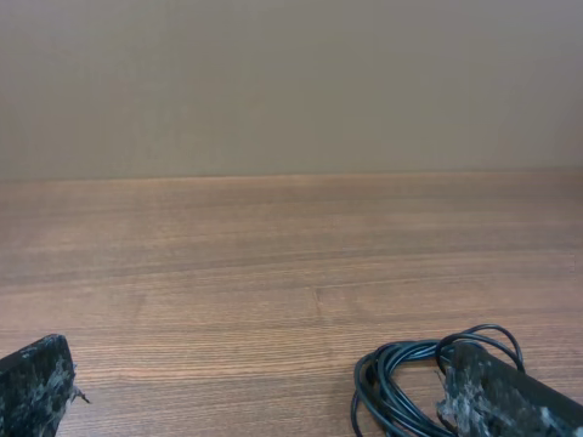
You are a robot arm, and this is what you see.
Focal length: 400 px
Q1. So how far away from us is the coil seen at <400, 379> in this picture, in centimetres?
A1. 29.9

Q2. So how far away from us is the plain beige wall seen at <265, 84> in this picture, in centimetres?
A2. 56.0

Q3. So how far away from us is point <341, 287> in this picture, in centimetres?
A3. 39.2

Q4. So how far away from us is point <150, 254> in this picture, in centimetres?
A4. 42.6

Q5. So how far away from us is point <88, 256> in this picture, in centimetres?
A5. 41.6

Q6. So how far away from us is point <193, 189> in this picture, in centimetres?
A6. 57.1

